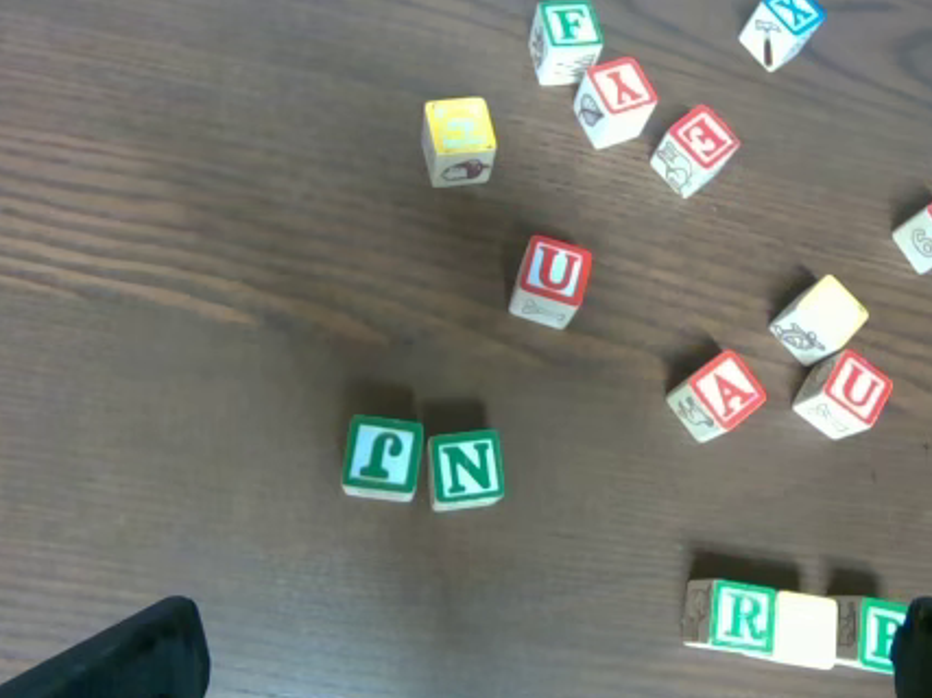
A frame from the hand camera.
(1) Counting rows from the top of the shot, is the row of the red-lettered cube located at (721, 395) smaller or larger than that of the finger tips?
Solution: The row number is smaller for the red-lettered cube located at (721, 395).
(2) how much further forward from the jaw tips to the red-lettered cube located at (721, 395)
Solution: It's 22.6 centimetres.
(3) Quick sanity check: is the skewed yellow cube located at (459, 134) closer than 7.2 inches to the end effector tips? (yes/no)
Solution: No
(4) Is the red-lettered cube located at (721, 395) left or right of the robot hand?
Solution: I'd say right.
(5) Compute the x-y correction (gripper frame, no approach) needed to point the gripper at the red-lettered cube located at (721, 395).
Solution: The gripper should go 8.3 centimetres to the right and 7.6 centimetres down.
